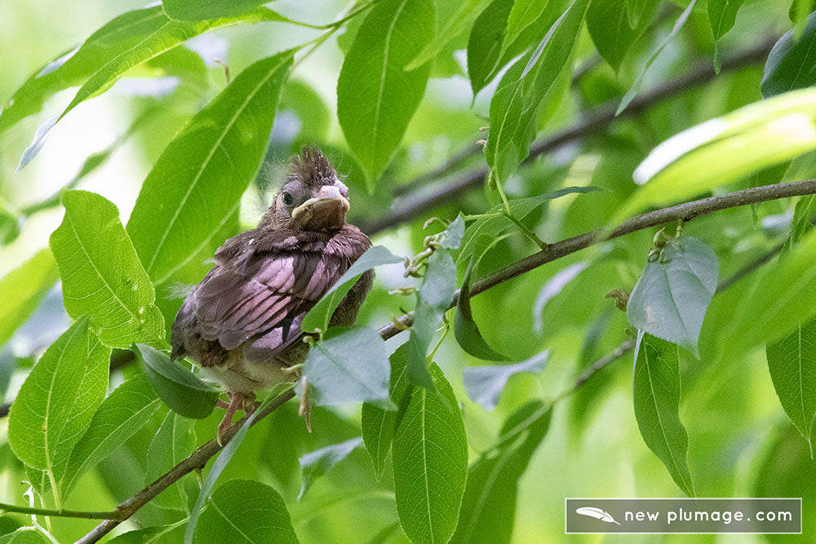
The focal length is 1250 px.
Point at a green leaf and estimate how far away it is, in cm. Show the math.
Location: (206, 173)
Edge pixels: (152, 278), (281, 53)
Size in pixels = √((281 − 152)² + (278 − 53)²) = 259 px
Actual size ≈ 8.2 cm
Distance = focal length × actual size ÷ size in pixels = 1250 × 8.2 ÷ 259 = 39.6 cm
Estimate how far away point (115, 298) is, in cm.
37.0
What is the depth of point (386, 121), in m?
0.409
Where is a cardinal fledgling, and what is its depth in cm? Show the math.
Location: (273, 285)
Edge pixels: (219, 442), (337, 178)
Size in pixels = √((337 − 219)² + (442 − 178)²) = 289 px
Actual size ≈ 9.7 cm
Distance = focal length × actual size ÷ size in pixels = 1250 × 9.7 ÷ 289 = 42.0 cm
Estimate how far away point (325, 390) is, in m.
0.313
